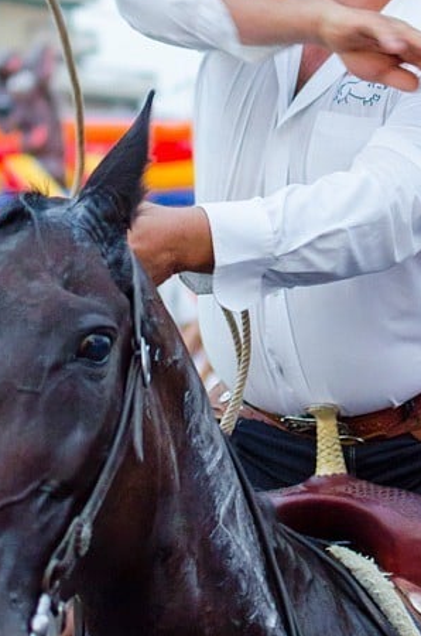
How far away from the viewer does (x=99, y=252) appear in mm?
2424

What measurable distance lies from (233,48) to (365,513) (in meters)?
1.00

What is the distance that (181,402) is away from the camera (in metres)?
2.57

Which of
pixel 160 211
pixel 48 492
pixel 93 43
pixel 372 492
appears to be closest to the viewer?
pixel 48 492

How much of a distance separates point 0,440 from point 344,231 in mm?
965

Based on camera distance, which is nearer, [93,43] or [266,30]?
[266,30]

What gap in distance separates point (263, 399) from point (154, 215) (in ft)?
2.92

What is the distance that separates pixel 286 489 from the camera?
3315 millimetres

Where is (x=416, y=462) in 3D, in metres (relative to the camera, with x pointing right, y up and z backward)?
(0.46, -0.32, -3.42)

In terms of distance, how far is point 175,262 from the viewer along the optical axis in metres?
2.78

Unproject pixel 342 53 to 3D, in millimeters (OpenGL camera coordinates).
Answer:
(247, 495, -2872)

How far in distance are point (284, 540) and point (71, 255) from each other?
2.71 ft

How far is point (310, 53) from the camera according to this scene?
3.54m

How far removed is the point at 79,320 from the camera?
2.26 metres

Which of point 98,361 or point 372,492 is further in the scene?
point 372,492

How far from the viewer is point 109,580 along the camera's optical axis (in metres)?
2.48

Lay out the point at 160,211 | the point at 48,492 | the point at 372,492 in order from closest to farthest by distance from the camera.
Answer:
1. the point at 48,492
2. the point at 160,211
3. the point at 372,492

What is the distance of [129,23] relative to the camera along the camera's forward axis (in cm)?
332

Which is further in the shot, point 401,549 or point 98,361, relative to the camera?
point 401,549

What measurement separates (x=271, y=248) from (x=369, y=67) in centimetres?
38

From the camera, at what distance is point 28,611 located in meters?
2.12

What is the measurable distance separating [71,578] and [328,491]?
1.09 m

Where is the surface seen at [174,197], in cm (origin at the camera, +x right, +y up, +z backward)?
(-39, 131, -1672)
